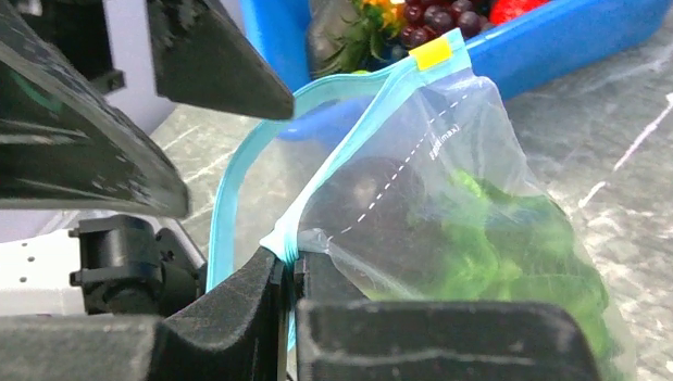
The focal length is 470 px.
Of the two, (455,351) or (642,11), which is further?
(642,11)

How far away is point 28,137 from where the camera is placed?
138 millimetres

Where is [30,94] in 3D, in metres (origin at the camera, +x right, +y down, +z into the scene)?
(-0.091, -0.029, 0.135)

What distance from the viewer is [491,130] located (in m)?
0.202

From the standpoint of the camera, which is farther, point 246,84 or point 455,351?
point 246,84

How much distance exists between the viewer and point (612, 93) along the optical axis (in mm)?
441

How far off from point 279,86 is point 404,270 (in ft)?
0.344

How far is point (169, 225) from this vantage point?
58.5 cm

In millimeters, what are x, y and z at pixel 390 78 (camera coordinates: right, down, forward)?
(20, -42, 175)

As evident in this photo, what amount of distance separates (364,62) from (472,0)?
13.2 cm

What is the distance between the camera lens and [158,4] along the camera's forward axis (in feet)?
0.699

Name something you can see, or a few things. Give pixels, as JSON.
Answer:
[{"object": "bag wall", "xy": [496, 250]}]

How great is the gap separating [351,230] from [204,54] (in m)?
0.124

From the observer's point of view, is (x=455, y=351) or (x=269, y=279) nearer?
(x=455, y=351)

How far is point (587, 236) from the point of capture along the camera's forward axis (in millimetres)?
398

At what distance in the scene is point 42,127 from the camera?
139 millimetres

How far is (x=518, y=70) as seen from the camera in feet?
1.390

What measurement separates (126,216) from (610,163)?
0.434 m
